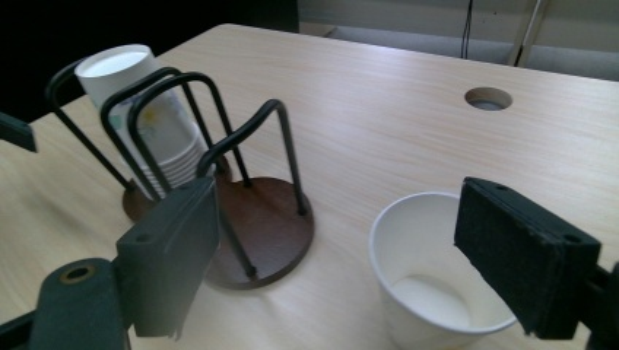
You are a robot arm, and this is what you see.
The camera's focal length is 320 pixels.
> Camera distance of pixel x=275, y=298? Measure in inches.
Maybe 8.9 in.
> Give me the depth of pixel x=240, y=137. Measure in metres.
0.156 m or so.
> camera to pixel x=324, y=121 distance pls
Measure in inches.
Pixel x=324, y=121 sits about 14.5 in away.
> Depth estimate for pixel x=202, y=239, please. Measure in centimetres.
I'd say 8.5 cm.
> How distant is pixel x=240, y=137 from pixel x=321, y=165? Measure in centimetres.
Around 16.9 cm, point to point.
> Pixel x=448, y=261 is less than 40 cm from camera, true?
Yes.
